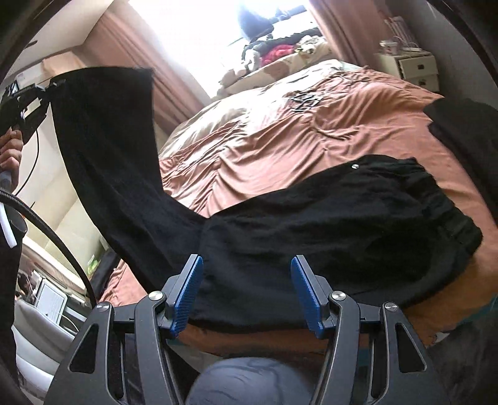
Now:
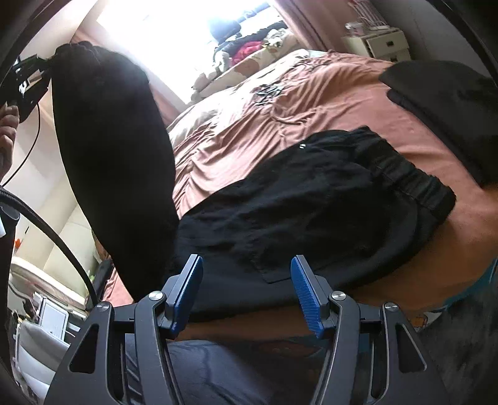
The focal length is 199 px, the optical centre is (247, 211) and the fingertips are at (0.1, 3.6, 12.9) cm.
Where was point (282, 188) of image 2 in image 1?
[335, 206]
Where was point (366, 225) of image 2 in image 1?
[414, 253]
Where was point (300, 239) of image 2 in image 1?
[355, 260]
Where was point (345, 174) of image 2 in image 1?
[400, 204]
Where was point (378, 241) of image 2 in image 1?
[423, 269]
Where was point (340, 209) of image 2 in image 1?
[394, 235]
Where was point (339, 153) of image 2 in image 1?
[391, 180]
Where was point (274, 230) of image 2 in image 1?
[330, 248]
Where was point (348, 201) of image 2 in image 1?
[401, 229]
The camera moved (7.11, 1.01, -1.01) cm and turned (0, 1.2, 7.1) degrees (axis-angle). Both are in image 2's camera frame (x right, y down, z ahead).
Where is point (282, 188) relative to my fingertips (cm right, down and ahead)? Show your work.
Match in image 1: (335, 206)
Lens distortion: too large to triangulate
Estimated depth ≈ 28.5 cm
Right of the camera ≈ 5.2 cm
Down from the camera ≈ -3.4 cm
Offset = (right, down, depth) - fingertips = (5.2, -3.4, 28.5) - (0.1, 3.6, 12.9) = (5.1, -7.0, 15.6) cm
Between the fingers? no
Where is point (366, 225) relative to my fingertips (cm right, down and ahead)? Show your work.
Match in image 1: (414, 253)
Lens distortion: too large to triangulate
Estimated depth ≈ 18.1 cm
Right of the camera ≈ 12.5 cm
Down from the camera ≈ 1.5 cm
Offset = (right, down, depth) - fingertips = (12.5, 1.5, 18.1) - (0.1, 3.6, 12.9) = (12.4, -2.1, 5.2) cm
Between the fingers? no
